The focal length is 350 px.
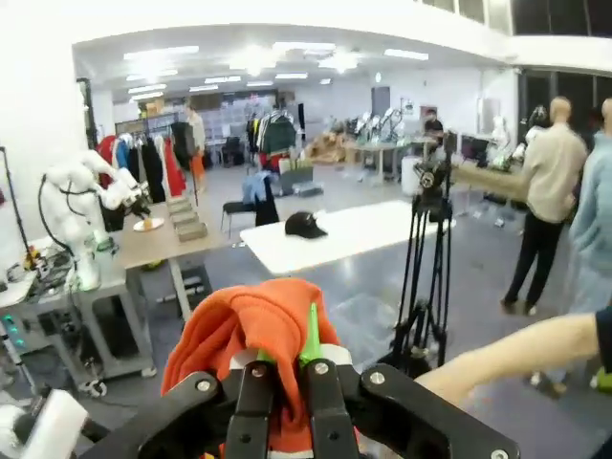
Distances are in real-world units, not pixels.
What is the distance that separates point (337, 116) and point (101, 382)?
509.4 cm

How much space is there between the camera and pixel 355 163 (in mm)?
6169

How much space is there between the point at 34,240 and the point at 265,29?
8.709 feet

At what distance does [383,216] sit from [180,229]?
4.080 ft

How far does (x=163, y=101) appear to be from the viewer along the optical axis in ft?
16.728

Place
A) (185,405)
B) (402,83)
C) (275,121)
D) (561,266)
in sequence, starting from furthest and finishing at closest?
(402,83) → (275,121) → (561,266) → (185,405)

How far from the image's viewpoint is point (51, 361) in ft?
6.740

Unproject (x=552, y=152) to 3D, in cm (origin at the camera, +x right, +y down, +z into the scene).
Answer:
(165.3, -57.4, 188.1)

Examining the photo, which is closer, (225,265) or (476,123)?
(225,265)

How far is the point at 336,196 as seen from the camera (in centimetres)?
519.8

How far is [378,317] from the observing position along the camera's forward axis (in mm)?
2428

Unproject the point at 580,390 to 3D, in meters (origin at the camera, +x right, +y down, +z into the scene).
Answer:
(1.741, 0.971, 1.547)

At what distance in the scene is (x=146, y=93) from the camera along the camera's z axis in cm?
501.5

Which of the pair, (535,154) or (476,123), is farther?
(476,123)

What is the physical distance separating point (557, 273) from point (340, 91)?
4.258m

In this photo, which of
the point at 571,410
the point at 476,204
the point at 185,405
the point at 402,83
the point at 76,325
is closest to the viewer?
the point at 185,405

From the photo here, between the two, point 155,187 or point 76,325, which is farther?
point 155,187

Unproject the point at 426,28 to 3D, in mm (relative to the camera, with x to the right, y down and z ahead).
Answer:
(1259, -2213, 3058)

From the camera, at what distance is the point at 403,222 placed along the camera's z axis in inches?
78.78

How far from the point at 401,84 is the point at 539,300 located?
3.918 m

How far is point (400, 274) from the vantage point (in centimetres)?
312.7

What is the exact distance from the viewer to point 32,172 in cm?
206.8

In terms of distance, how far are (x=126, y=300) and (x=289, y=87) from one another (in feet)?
15.344
